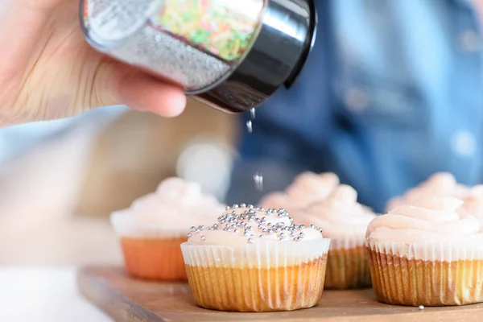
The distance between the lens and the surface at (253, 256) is 42.2 cm.
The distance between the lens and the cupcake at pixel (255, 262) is 42.3 cm.
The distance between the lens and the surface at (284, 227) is 43.2 cm.
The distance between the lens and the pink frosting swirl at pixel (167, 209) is 56.4 cm.
